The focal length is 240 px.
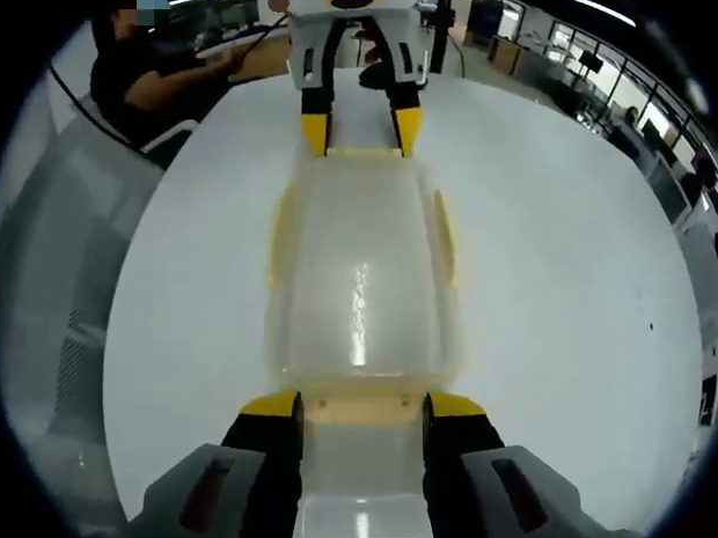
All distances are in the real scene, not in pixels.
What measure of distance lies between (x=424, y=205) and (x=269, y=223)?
0.371 feet

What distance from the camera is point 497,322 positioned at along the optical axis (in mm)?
135

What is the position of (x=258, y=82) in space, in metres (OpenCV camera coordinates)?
(-0.182, -0.341, 0.323)

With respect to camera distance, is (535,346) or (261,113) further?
(261,113)

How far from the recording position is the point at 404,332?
5.08 inches

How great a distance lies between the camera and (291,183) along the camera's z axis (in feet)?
0.611

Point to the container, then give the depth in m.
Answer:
[359, 272], 0.145 m

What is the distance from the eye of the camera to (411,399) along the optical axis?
0.112 meters

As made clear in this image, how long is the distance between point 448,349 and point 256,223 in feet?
0.507

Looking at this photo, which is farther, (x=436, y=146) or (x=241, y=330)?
(x=436, y=146)

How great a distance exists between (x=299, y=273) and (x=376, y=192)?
0.081 meters

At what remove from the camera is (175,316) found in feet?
0.444

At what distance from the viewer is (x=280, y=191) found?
0.183 meters

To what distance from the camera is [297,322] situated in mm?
132

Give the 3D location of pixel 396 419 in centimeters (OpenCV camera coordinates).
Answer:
(1.9, 7.7, 10.7)

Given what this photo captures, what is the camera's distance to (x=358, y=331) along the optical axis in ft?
0.425

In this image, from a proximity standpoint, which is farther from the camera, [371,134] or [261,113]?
[261,113]

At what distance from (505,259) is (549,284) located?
0.045m
